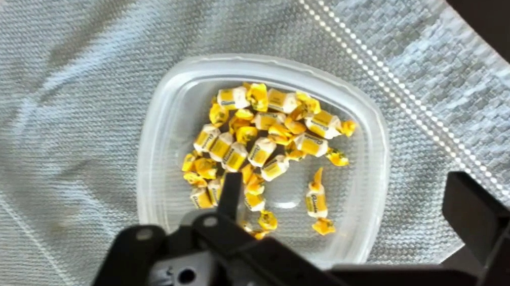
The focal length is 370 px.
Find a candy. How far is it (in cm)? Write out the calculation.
Pixel: (261, 151)
Opposite edges: (251, 163), (269, 139)
Size in pixels = √((269 - 251)² + (163 - 139)²) = 30 px
True size ≈ 2.4 cm
Distance from the camera = focal length × true size / size in pixels = 370 × 2.4 / 30 = 29.6 cm
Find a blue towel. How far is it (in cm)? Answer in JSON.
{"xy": [77, 121], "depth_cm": 34.1}
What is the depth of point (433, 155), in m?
0.27
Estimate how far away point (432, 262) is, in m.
0.29
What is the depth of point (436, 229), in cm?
28.3
